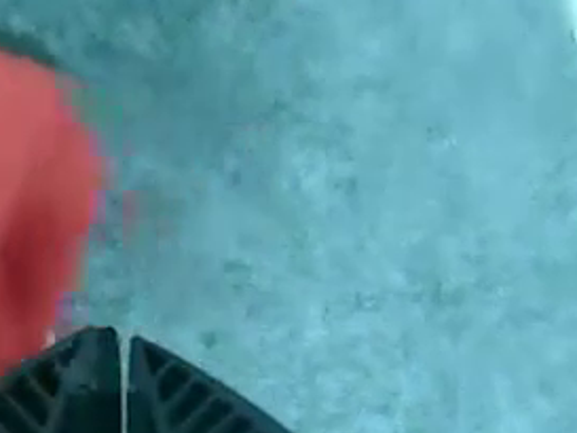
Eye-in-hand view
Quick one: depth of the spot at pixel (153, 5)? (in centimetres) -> Around 26.1 centimetres.
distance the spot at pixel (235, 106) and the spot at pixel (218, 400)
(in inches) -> They're about 6.6 inches apart.
